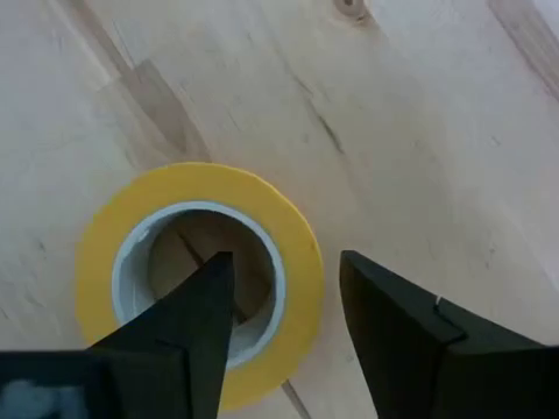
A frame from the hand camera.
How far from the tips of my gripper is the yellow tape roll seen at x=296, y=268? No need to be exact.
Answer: 1 centimeter
